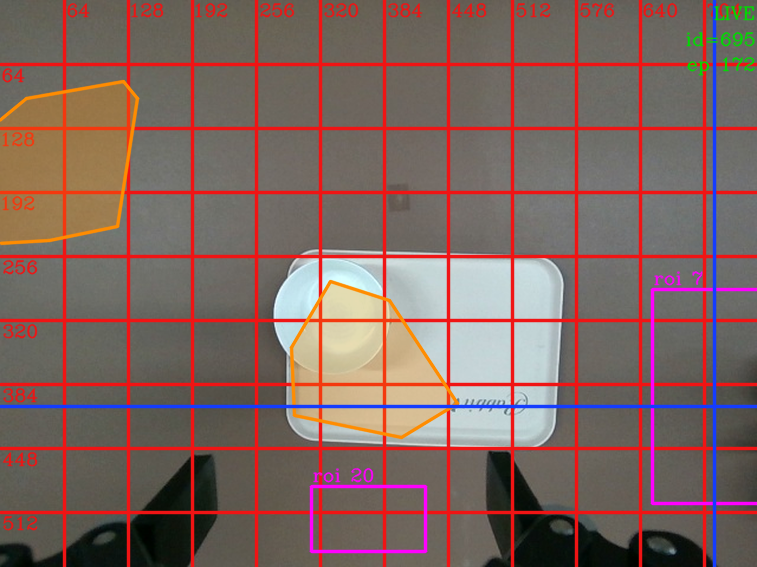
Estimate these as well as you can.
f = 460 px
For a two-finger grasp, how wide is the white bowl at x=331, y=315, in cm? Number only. 12.2
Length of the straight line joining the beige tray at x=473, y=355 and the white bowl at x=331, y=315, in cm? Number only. 16.6
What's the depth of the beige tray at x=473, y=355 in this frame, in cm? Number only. 51.9
